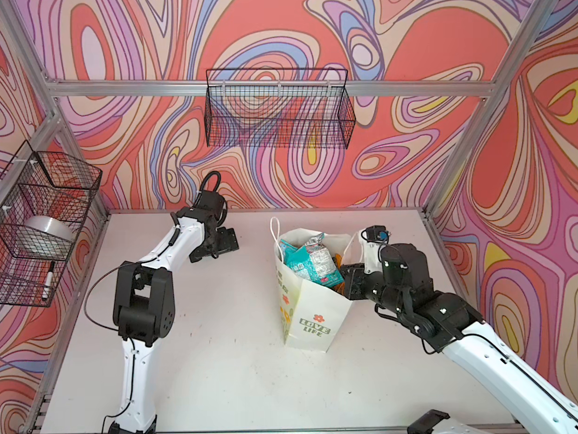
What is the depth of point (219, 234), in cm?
93.4
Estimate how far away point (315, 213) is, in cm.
124.5
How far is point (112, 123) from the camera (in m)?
1.01
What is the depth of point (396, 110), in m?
1.01
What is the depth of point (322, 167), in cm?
115.3
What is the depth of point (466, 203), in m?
1.08
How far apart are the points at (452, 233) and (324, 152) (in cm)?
51.9
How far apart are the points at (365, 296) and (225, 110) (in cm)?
66.6
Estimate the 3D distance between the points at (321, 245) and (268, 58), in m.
0.51
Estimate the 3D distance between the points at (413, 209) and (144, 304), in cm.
106.5
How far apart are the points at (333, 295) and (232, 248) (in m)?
0.33
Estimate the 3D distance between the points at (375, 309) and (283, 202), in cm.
68.2
